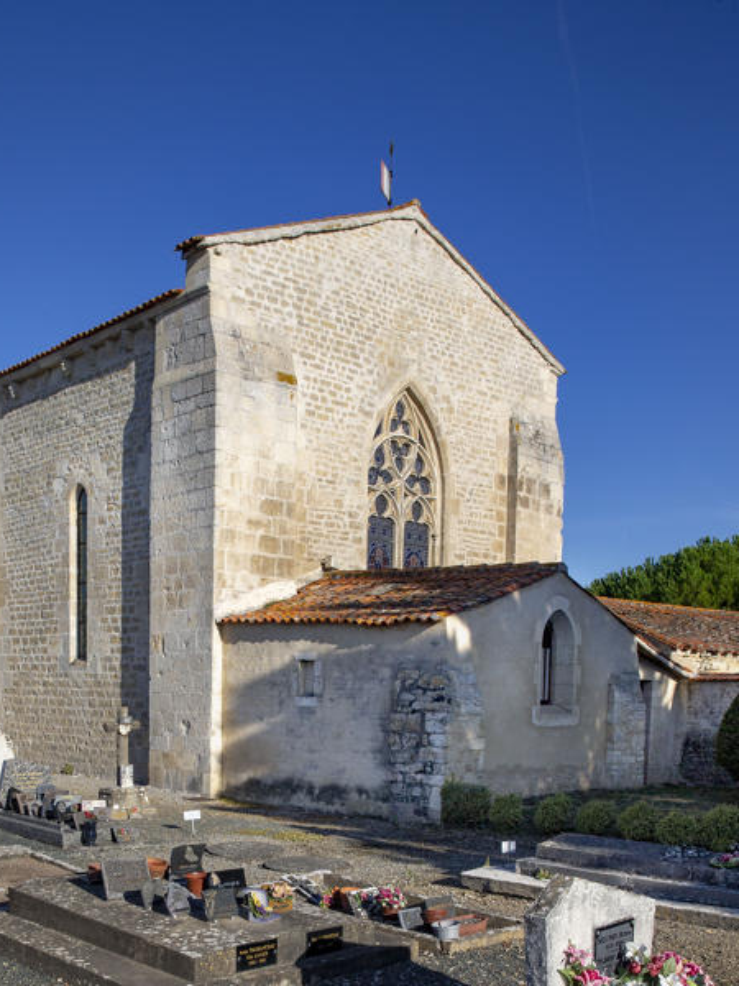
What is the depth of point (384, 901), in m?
8.297
